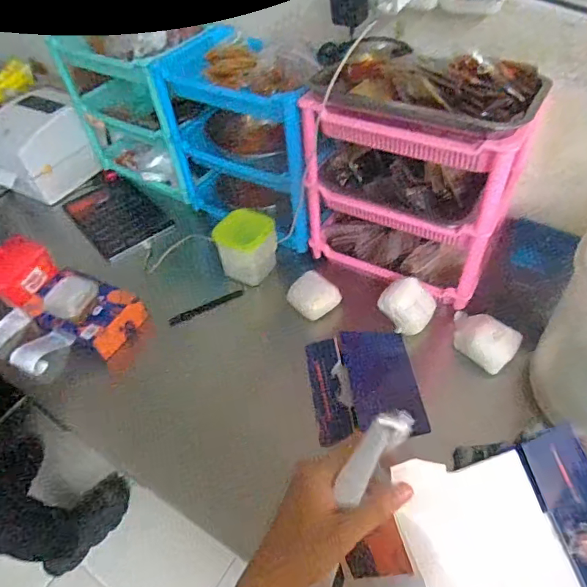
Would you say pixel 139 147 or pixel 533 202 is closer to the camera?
pixel 533 202

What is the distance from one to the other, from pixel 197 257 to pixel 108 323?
190mm

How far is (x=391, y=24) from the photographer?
0.71 metres

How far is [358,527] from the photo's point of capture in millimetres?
336

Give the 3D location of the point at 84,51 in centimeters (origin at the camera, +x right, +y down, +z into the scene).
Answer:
(-41.1, -47.6, 90.9)

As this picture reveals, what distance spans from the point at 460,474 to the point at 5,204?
3.757ft

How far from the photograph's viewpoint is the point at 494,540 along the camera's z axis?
13.82 inches

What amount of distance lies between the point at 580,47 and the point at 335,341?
52.5cm

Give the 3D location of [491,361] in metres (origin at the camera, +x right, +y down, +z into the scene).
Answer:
(0.296, 0.102, 0.692)

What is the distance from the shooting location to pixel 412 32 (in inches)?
27.91

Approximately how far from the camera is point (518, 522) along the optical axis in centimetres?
35.2

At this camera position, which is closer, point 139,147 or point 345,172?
point 345,172

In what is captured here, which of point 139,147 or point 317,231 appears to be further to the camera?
point 139,147

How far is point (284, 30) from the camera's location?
78.4 centimetres

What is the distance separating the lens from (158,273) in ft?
2.71

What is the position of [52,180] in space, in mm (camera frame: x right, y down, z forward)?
(-554, -259, 1064)

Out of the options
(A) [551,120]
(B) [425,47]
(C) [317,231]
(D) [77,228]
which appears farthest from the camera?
(D) [77,228]

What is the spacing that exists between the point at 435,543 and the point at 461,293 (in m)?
0.48

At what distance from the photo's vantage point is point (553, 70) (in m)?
0.63

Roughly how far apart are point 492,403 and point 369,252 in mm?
337

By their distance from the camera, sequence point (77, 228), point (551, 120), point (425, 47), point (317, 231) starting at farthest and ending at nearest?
point (77, 228) > point (317, 231) > point (425, 47) > point (551, 120)

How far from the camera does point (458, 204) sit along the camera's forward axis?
0.73 meters

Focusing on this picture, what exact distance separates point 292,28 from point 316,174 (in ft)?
0.86
